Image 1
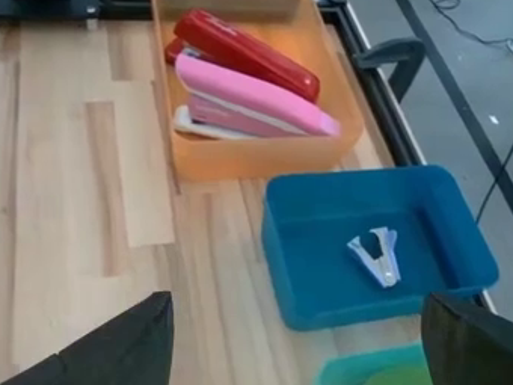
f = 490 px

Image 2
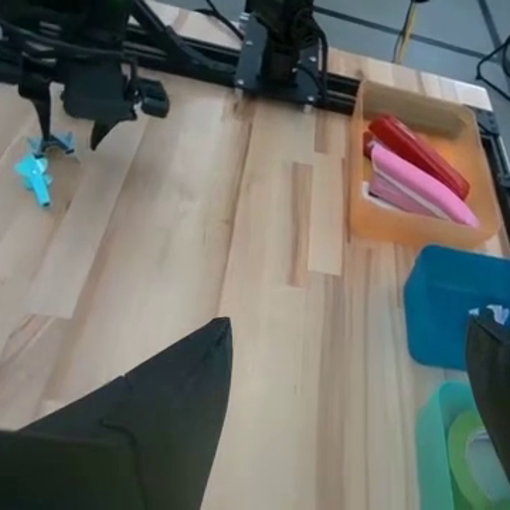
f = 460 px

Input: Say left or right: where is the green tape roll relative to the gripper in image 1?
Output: Right.
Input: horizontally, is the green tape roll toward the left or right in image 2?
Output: Right.
